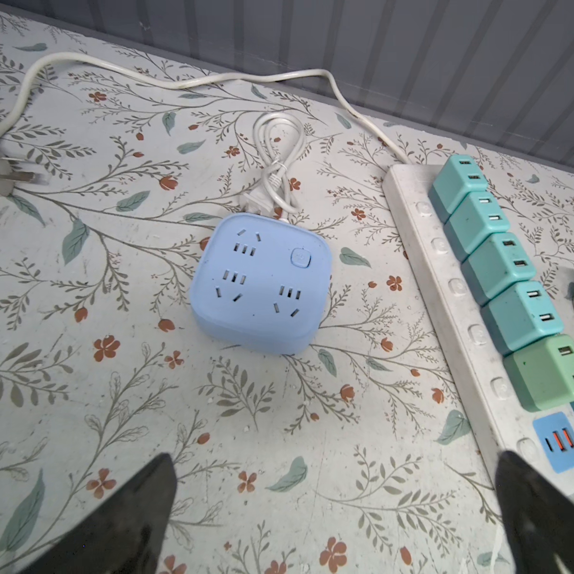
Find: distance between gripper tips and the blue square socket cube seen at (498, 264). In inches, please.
8.6 in
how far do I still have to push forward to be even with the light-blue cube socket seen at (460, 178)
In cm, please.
23.4 cm
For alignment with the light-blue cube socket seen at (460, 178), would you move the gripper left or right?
Right
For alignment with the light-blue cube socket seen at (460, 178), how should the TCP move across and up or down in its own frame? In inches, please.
4.5 in right, 1.6 in up
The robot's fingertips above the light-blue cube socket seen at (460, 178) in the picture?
No
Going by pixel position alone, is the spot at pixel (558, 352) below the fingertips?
No
